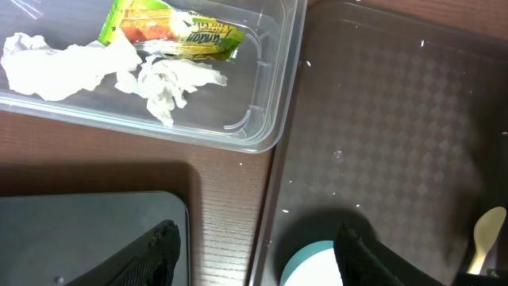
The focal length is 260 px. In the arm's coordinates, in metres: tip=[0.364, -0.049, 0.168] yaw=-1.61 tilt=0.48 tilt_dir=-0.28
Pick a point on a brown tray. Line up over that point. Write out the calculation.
Brown tray: at (390, 162)
Spot straight below the gripper: (234, 177)
Offset right in the picture ≈ 0.174 m
Offset up in the picture ≈ 0.016 m
Picture right, in the arm's axes = (cos(yaw), sin(yaw)) = (cos(-1.61), sin(-1.61)) = (-0.039, -0.999)
Picture up, in the arm's axes = (-sin(yaw), cos(yaw)) = (0.999, -0.039)
Move = offset right * picture right + offset up * picture up = 0.174 * (-0.039, -0.999) + 0.016 * (0.999, -0.039) = (0.009, -0.174) m
Goal = tip + move = (0.364, -0.049) + (0.009, -0.174) = (0.373, -0.223) m
Length of the move = sqrt(0.009^2 + (-0.174)^2) = 0.174 m
Lined up to begin with (within 0.02 m)? 0.174 >= 0.02, so no
